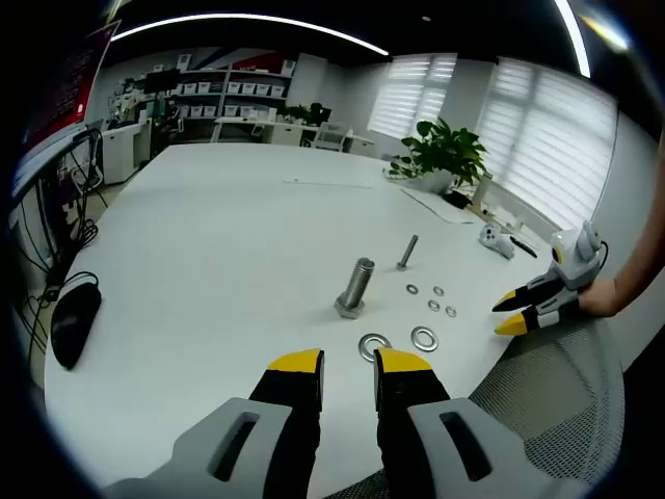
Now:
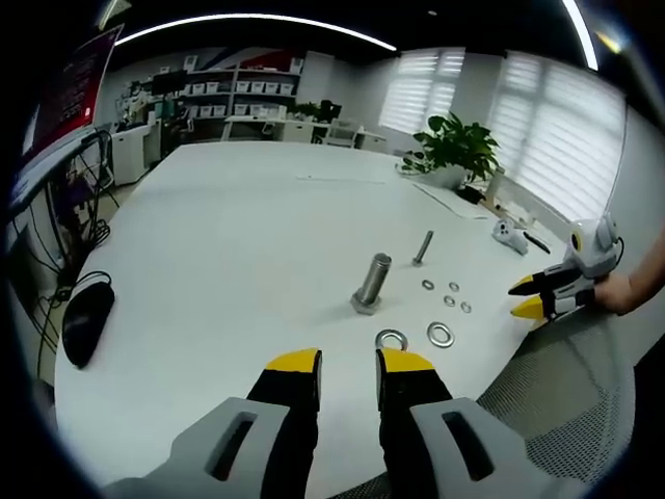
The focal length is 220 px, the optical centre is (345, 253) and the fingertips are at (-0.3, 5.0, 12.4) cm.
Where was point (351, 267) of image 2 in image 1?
[335, 271]
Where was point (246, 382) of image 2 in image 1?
[235, 387]
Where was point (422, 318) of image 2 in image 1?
[406, 322]
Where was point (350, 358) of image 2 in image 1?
[341, 360]
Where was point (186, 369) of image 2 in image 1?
[176, 373]
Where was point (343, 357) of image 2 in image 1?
[334, 359]
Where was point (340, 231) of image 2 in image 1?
[325, 235]
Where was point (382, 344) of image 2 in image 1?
[365, 348]
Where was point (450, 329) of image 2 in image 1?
[434, 333]
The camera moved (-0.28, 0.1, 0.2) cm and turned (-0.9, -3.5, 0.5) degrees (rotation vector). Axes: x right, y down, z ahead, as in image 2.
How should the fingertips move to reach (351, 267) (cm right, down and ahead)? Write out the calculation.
In image 1: (335, 271)
Lens distortion: small
Corrected for the turn = (335, 271) rotated by (0.9, 3.5, -0.5) degrees = (349, 268)
Parallax in x = 349 - 351 = -2 px, too small to triangulate
Depth by eye: about 29.7 cm
Right of the camera = (x - centre x) * depth / focal length = (351 - 345) * 29.7 / 220 = 0.8 cm
Down from the camera = (y - centre y) * depth / focal length = (267 - 253) * 29.7 / 220 = 1.9 cm
Offset = (right, down, depth) - fingertips = (0.8, 1.9, 29.7) - (-0.3, 5.0, 12.4) = (1.1, -3.1, 17.3) cm
Between the fingers? no
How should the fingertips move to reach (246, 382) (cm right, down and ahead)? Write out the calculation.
In image 1: (235, 387)
Lens distortion: too large to triangulate
Depth by eye: about 14.4 cm
Right of the camera: about -8.0 cm
Down from the camera: about 10.5 cm
Offset = (right, down, depth) - fingertips = (-8.0, 10.5, 14.4) - (-0.3, 5.0, 12.4) = (-7.7, 5.5, 2.0) cm
Between the fingers? no
